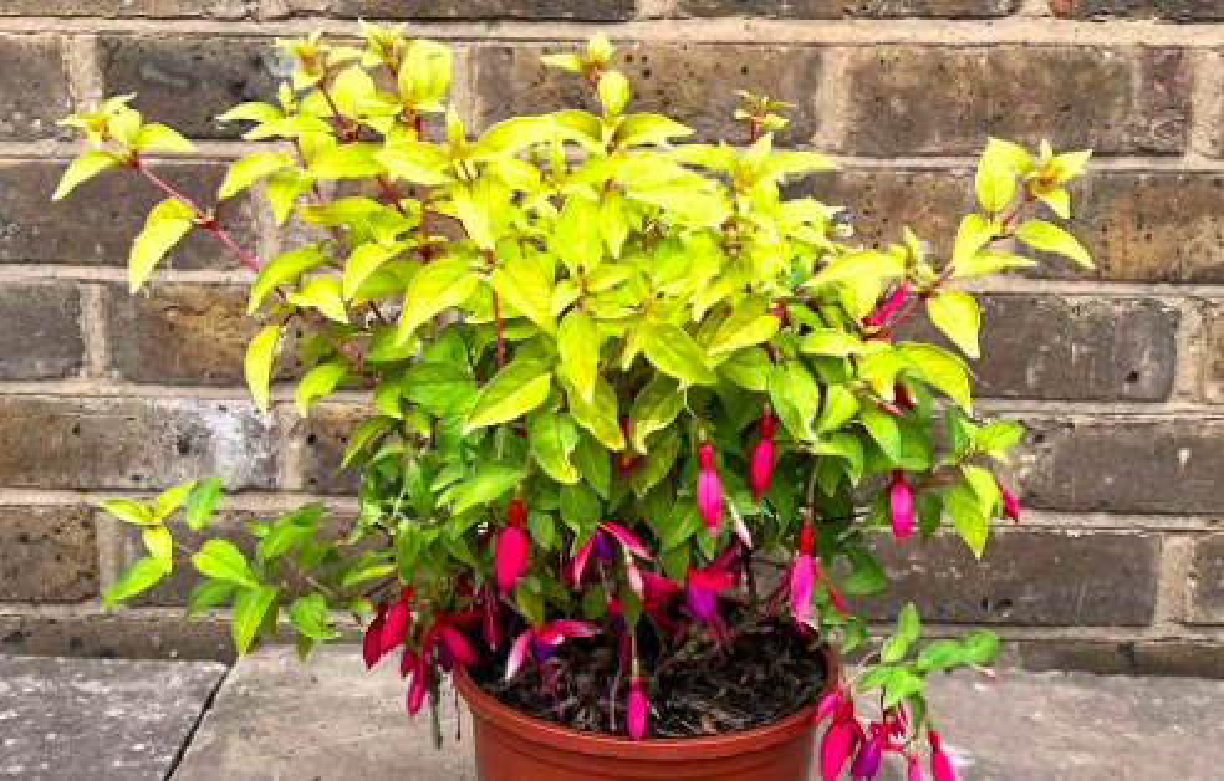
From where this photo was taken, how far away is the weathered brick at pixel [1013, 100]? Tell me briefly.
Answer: Roughly 1.343 m.
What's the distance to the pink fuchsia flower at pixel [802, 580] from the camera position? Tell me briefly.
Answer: Maybe 1.001 m.
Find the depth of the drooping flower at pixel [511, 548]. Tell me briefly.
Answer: The depth is 0.984 m.
